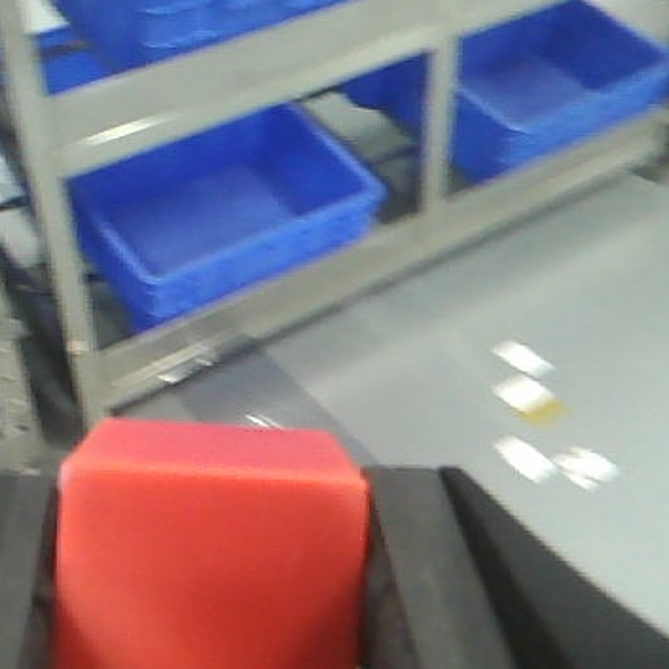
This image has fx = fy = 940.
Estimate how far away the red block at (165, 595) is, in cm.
10.3
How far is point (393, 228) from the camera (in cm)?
157.6
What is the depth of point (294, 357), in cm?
154.9
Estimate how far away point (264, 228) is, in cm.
156.5
